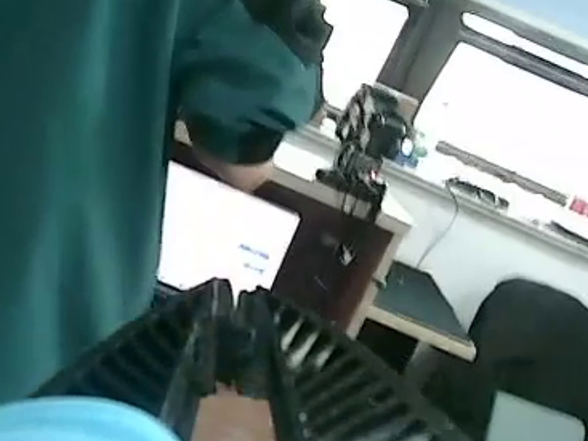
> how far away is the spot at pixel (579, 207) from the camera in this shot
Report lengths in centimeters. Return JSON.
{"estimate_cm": 235.0}
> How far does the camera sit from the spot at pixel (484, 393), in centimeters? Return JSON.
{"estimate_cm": 194.8}
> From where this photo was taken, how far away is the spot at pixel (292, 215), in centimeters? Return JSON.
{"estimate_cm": 147.8}
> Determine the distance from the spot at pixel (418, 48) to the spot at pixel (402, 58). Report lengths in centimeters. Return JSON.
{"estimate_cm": 5.8}
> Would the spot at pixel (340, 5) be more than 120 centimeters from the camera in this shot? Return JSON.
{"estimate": true}
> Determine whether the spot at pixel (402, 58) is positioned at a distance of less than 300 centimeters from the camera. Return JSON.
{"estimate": true}
